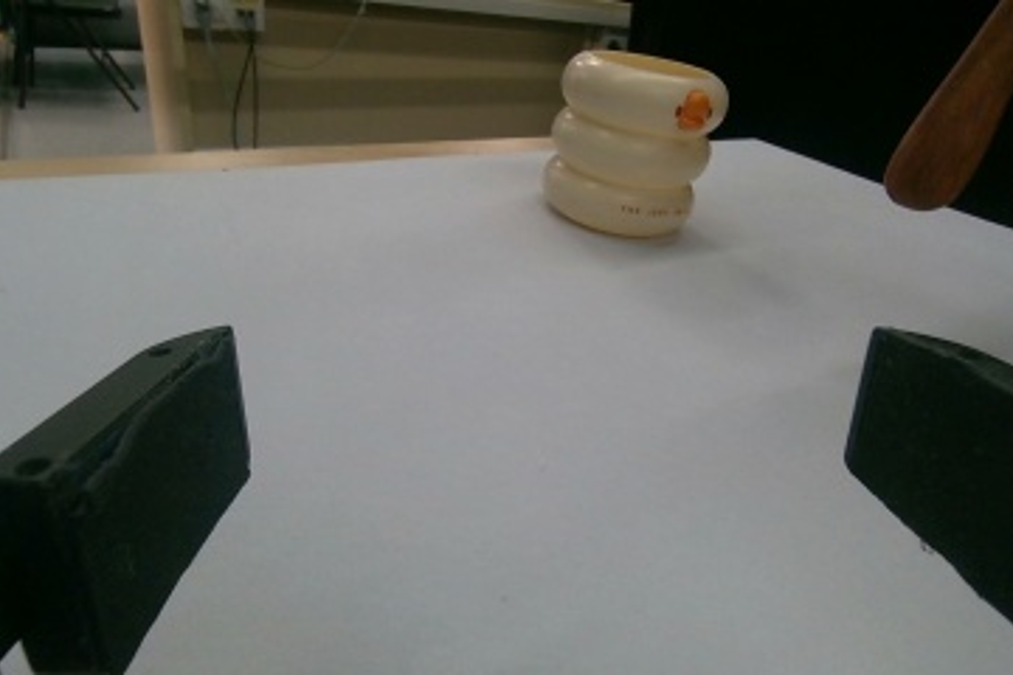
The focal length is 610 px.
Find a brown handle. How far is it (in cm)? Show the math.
Position in the image: (946, 139)
Endpoints: (943, 82), (1001, 116)
Size in the image = √((1001 − 943)² + (116 − 82)²) = 67 px
Real size ≈ 2.5 cm
Distance from the camera = focal length × real size ÷ size in the image = 610 × 2.5 ÷ 67 = 22.8 cm
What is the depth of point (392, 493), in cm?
19.2
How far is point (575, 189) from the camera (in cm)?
39.1
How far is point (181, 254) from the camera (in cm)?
30.1
